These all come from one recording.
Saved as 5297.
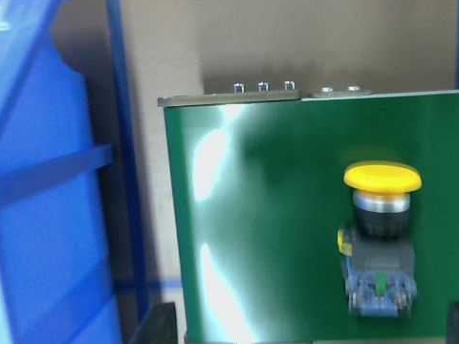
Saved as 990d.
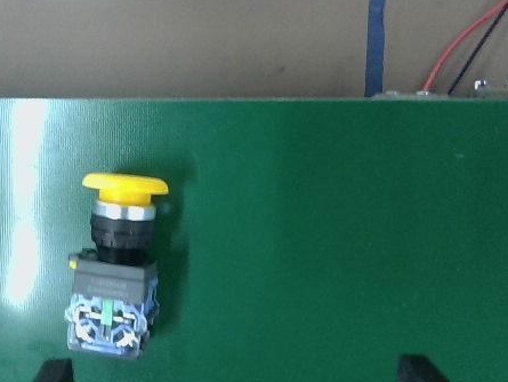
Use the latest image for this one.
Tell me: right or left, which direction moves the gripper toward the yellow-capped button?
left
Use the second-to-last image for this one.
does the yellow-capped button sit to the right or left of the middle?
right
